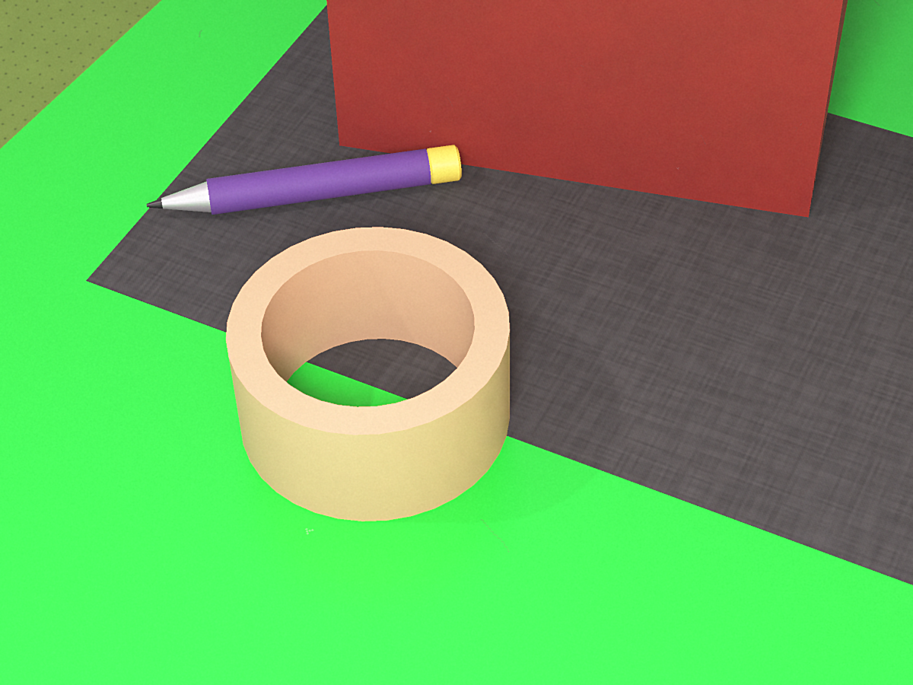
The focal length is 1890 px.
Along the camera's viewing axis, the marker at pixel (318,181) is 77.7cm out.
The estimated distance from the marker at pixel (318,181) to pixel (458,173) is 5.8cm.
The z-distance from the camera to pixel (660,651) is 63.5cm.
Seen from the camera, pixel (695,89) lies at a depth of 74.0cm.
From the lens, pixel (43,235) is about 77.7cm away.
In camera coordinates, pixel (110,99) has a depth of 83.5cm.
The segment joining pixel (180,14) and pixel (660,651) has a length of 40.1cm.
